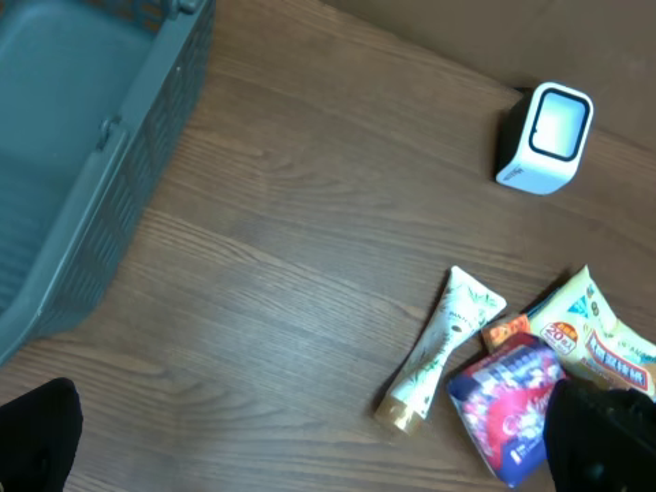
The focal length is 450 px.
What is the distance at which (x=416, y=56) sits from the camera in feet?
2.146

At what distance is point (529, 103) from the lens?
1.920ft

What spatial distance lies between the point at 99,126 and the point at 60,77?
0.242 ft

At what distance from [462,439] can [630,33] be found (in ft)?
1.756

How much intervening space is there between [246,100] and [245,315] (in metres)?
0.275

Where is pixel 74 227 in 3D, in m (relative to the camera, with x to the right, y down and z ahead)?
(-0.130, -0.009, 0.220)

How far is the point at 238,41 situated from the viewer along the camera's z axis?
1.926 ft

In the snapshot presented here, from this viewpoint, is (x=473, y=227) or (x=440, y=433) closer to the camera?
(x=440, y=433)

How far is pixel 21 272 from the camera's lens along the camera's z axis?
1.417ft

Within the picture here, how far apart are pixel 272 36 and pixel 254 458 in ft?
1.746

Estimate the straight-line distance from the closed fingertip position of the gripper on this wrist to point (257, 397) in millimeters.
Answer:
422

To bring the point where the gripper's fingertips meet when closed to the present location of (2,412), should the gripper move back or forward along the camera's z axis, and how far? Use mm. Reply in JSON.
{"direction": "back", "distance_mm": 22}

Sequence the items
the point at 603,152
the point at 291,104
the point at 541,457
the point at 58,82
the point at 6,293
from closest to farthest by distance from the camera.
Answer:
the point at 541,457 → the point at 6,293 → the point at 58,82 → the point at 291,104 → the point at 603,152

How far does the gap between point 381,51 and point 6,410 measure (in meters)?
0.660

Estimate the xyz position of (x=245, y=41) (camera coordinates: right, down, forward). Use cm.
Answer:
(-11.1, -27.4, 58.9)

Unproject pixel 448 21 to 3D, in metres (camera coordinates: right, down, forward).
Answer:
(0.166, -0.310, 0.618)

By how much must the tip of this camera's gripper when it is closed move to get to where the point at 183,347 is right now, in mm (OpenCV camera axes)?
(-153, 78, 386)

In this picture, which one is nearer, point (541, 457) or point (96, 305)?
point (541, 457)

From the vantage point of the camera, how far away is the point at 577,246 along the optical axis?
645 millimetres

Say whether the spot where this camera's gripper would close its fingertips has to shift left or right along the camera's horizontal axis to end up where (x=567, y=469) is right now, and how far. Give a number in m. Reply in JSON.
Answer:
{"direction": "right", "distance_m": 0.050}

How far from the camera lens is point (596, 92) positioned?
65.5 cm

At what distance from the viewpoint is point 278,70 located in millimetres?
591

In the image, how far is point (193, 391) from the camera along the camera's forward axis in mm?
473

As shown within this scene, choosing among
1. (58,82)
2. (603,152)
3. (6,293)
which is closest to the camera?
(6,293)

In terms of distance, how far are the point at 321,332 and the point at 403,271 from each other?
132 millimetres

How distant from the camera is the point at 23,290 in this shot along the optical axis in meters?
0.207
